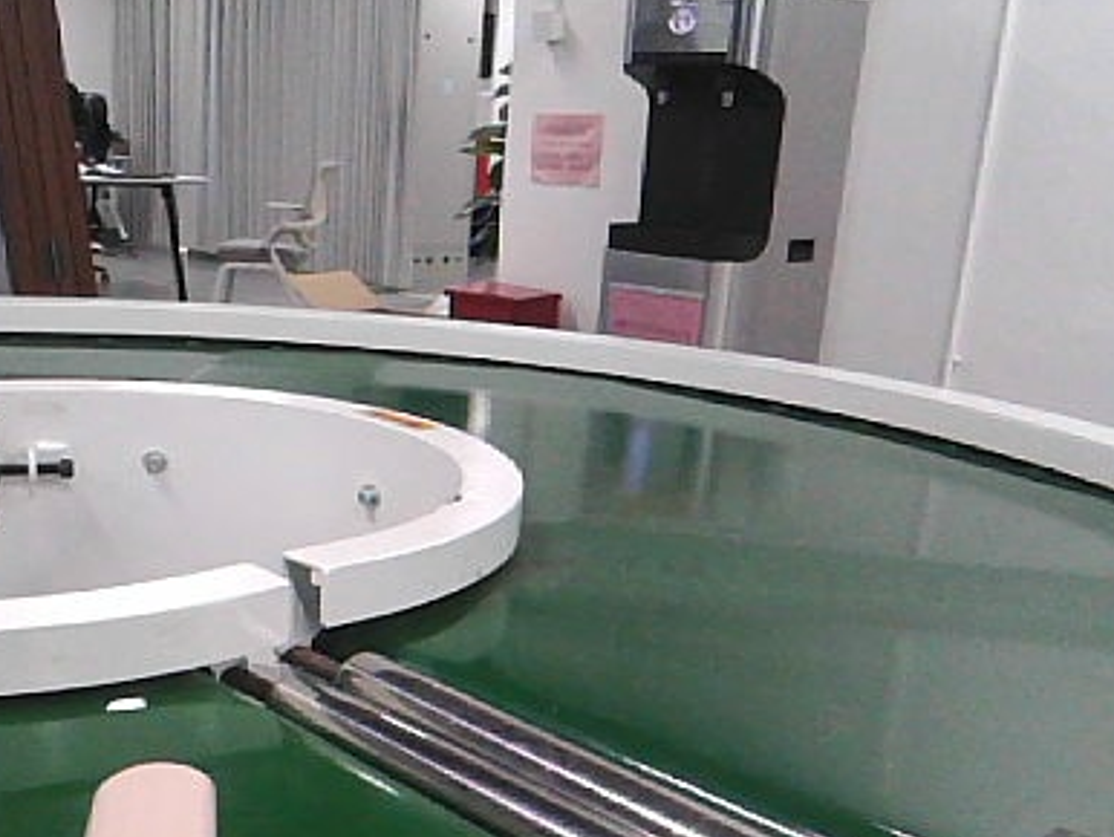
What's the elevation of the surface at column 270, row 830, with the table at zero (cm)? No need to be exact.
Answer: around 0 centimeters
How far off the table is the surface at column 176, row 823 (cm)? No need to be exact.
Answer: around 6 centimeters
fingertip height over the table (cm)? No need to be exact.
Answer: around 19 centimeters
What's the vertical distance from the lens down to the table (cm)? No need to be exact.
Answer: around 26 centimeters
